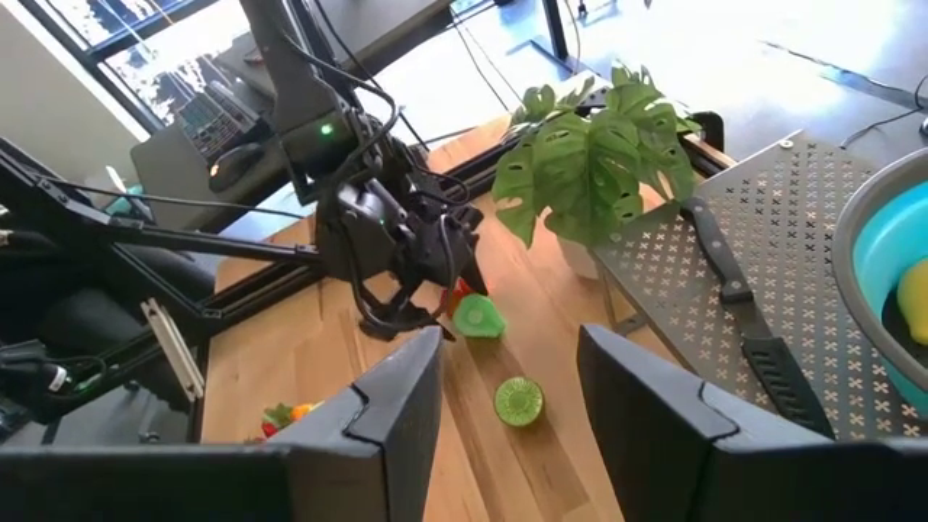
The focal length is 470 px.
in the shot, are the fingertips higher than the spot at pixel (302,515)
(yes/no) Yes
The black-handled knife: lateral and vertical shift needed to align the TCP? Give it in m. Right 0.173 m, then down 0.099 m
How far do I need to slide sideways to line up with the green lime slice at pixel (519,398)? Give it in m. Right 0.032 m
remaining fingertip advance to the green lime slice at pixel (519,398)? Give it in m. ~0.275 m
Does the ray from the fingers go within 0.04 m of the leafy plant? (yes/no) No
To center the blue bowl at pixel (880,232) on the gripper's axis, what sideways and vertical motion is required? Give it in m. Right 0.218 m, then down 0.021 m
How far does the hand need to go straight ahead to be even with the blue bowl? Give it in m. ~0.155 m
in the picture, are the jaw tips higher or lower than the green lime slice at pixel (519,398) Higher
